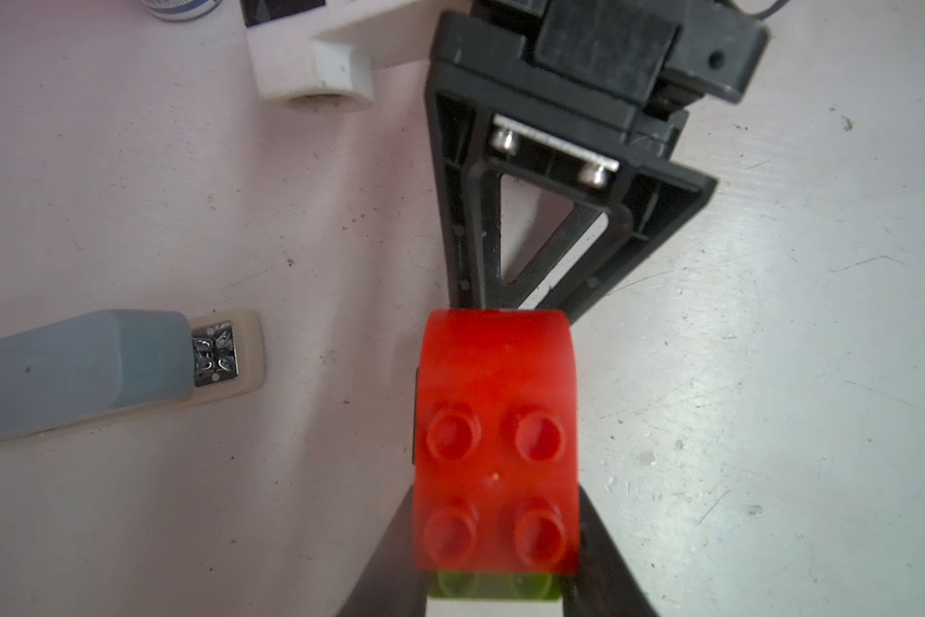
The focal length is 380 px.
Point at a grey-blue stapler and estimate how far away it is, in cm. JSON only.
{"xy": [62, 373], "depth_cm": 13.4}
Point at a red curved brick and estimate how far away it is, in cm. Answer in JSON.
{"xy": [497, 416], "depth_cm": 7.1}
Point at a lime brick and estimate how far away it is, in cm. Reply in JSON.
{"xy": [494, 586], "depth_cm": 7.5}
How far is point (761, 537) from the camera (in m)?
0.171
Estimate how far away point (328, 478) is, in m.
0.184
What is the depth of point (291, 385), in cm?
19.1
